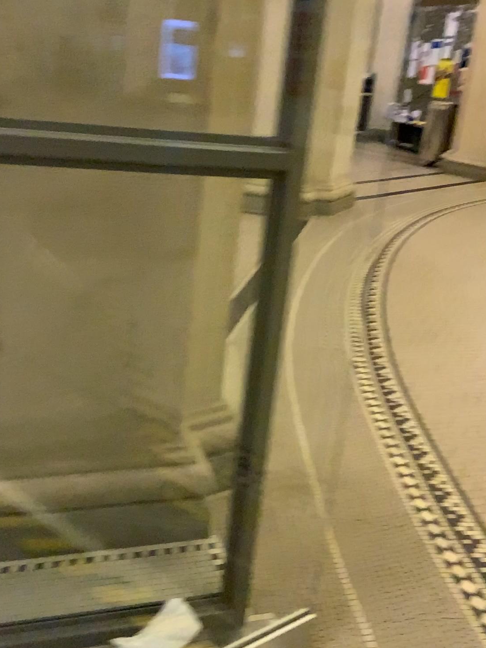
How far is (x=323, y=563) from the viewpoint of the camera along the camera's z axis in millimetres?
2002

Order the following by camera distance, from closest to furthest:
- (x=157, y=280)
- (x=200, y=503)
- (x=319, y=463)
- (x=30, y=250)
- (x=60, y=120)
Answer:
(x=60, y=120)
(x=30, y=250)
(x=157, y=280)
(x=200, y=503)
(x=319, y=463)

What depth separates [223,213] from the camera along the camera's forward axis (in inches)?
80.8

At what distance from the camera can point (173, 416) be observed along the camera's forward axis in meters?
2.01

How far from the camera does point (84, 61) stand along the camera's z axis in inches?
62.8

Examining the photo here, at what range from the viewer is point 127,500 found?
1998mm

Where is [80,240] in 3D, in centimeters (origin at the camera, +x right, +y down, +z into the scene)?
(-41, -21, 175)

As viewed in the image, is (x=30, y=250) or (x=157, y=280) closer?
(x=30, y=250)

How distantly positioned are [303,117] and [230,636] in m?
1.20

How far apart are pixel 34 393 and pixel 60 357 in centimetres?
12

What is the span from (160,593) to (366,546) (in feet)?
2.03

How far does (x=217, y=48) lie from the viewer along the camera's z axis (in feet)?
5.59

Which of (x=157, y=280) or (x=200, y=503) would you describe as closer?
(x=157, y=280)

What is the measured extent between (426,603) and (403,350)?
5.76 ft

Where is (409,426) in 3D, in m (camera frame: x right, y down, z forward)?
(0.66, 0.40, 2.80)

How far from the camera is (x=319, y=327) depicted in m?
3.70

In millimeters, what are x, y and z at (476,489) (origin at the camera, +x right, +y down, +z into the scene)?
(793, 563, 2431)

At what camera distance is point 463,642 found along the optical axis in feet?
5.88

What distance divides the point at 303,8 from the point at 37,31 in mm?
632

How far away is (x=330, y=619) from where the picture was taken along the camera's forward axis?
1812mm

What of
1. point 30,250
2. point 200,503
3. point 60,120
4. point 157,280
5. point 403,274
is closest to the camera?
point 60,120

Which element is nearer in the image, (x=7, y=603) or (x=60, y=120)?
(x=60, y=120)

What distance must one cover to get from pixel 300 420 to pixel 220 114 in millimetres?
1373
